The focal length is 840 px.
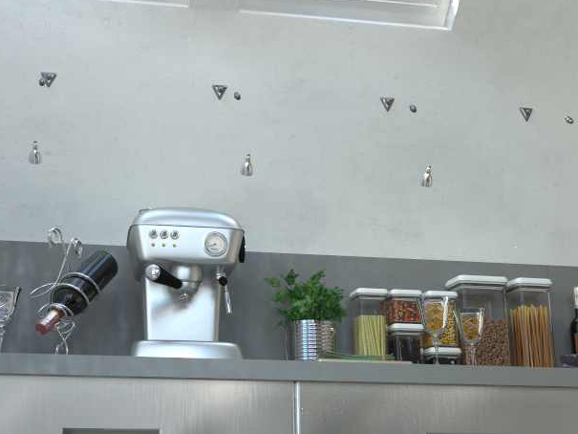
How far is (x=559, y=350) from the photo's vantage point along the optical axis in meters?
2.92

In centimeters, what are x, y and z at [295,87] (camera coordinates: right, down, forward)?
(3, -45, 299)

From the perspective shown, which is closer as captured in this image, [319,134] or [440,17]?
[319,134]

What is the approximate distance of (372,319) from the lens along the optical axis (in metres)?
2.66

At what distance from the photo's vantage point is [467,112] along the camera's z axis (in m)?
3.12

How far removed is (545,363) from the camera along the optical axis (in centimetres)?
277

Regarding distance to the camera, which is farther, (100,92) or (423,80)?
(423,80)

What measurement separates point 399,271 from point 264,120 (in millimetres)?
695

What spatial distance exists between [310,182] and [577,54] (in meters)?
1.19

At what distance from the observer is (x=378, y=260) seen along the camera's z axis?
113 inches

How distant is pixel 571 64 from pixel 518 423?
1.59m

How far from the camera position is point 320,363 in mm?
2148

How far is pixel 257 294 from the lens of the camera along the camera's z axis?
2.74 m

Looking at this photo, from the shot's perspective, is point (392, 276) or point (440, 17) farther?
point (440, 17)

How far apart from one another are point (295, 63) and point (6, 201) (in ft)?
3.69

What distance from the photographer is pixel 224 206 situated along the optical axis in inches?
111

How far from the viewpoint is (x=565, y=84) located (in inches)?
128

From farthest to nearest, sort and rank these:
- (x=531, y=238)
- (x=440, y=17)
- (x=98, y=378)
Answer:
(x=440, y=17)
(x=531, y=238)
(x=98, y=378)

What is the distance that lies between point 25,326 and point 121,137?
713 millimetres

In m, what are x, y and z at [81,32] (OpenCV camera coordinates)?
(-0.71, -0.63, 2.87)

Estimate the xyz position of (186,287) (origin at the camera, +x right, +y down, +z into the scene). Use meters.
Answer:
(-0.30, 0.20, 2.37)

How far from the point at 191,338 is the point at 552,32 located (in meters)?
1.86

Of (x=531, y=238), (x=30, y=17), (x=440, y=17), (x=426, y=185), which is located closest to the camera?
(x=426, y=185)
